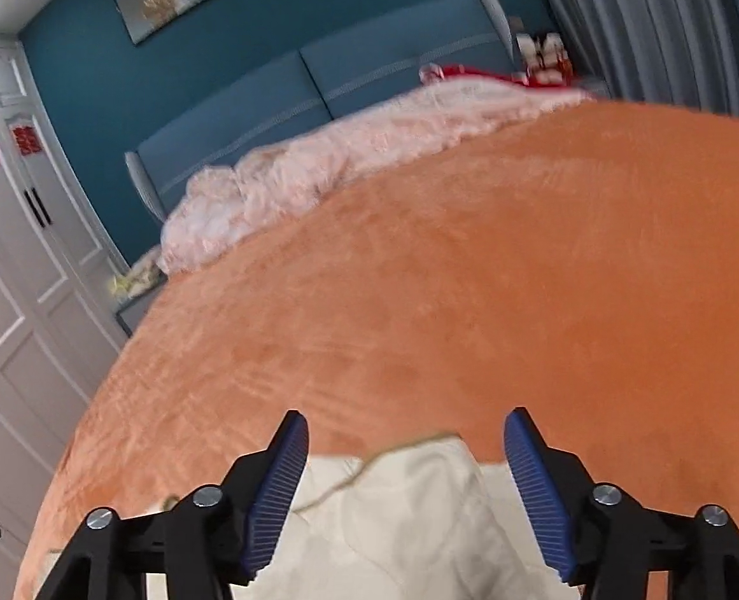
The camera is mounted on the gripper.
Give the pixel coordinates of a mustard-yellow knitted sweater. no mustard-yellow knitted sweater visible
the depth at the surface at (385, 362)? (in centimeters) 42
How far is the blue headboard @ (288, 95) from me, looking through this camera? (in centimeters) 162
